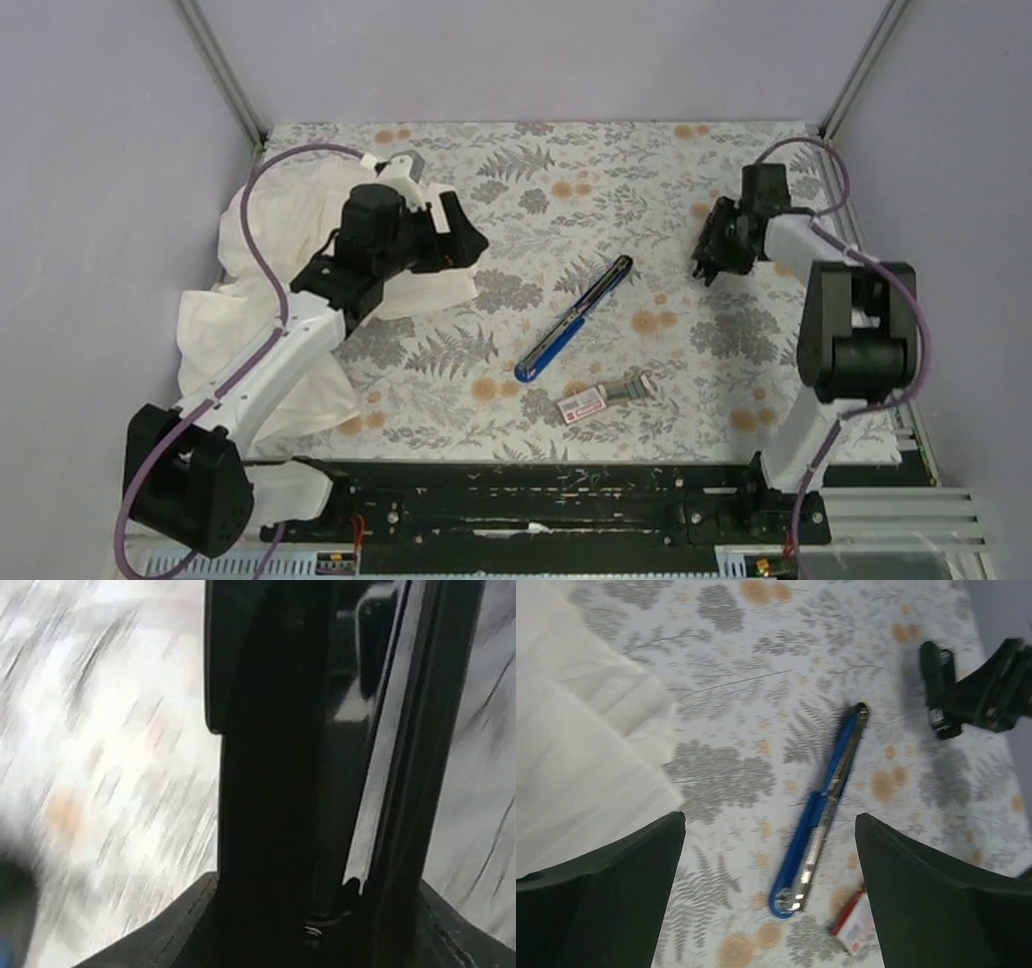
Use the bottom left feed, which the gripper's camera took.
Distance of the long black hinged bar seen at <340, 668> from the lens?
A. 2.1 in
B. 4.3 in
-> B. 4.3 in
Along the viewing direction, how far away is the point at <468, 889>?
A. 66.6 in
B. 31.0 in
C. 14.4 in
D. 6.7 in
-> D. 6.7 in
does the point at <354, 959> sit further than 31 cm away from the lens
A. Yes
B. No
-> B. No
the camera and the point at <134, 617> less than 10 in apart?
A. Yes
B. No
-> A. Yes
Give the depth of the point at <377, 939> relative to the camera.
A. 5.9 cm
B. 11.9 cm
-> B. 11.9 cm
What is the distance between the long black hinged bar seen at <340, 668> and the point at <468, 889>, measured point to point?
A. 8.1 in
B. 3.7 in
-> B. 3.7 in
